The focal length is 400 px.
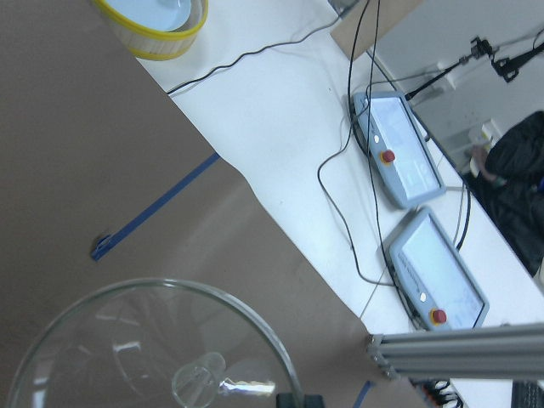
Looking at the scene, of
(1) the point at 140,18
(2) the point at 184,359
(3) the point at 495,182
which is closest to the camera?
(2) the point at 184,359

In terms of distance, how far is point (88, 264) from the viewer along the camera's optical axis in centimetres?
42.3

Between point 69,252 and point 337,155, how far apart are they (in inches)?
23.22

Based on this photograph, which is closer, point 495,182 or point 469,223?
point 469,223

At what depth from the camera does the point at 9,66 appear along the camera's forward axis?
0.444m

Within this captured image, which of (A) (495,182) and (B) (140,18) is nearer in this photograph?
(B) (140,18)

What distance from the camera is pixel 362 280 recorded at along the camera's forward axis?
2.565ft

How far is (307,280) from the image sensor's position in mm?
576

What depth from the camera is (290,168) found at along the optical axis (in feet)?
2.535

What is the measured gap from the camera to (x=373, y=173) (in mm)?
910

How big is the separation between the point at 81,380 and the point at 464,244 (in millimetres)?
1006

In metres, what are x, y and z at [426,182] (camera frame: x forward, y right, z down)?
(0.964, 0.375, -0.059)

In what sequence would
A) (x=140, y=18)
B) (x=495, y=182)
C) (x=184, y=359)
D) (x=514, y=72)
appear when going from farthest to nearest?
(x=495, y=182) > (x=514, y=72) > (x=140, y=18) > (x=184, y=359)

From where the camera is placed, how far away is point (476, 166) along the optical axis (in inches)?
56.71

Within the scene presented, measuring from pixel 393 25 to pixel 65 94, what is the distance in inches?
28.87

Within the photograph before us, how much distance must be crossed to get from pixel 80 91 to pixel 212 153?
179mm

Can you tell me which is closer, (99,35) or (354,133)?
(99,35)

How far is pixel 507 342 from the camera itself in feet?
1.392

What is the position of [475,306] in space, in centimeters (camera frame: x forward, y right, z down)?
(92.1, 47.4, 23.4)

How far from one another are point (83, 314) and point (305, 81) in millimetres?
765

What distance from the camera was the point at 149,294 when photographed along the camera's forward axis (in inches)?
9.62

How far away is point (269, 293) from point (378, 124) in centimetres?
56.3

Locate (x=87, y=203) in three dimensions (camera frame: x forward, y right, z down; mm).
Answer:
(442, -207, -3)
